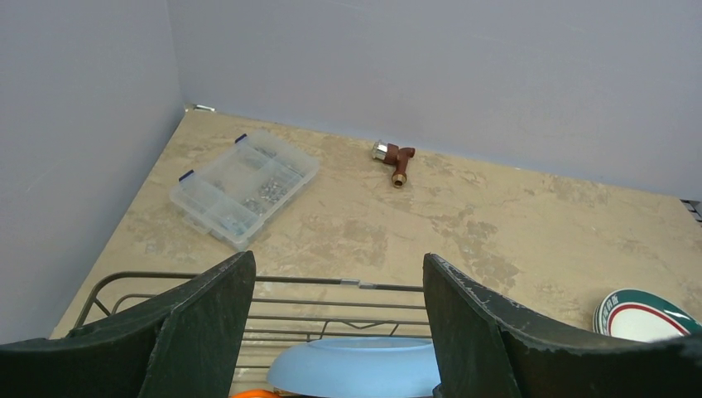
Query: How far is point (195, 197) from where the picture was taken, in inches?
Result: Roughly 20.2in.
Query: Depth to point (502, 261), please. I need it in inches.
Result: Roughly 23.5in.
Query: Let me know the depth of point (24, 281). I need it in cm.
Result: Roughly 38.7cm.
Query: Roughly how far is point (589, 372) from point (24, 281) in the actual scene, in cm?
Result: Roughly 52.4cm.
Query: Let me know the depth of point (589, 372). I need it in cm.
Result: Roughly 4.6cm.
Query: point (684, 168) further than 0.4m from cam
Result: Yep.
